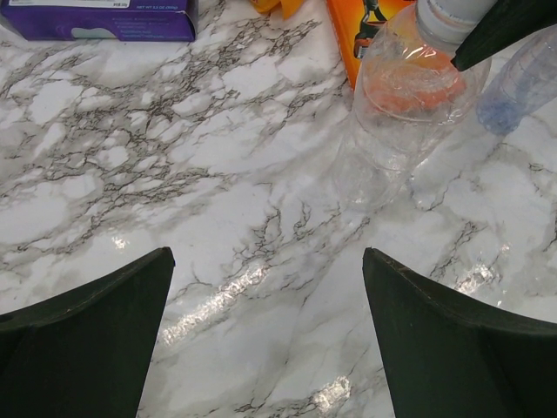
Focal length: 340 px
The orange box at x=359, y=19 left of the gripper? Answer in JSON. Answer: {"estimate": false}
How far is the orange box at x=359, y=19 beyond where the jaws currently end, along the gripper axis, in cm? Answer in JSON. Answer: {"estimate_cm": 29.1}
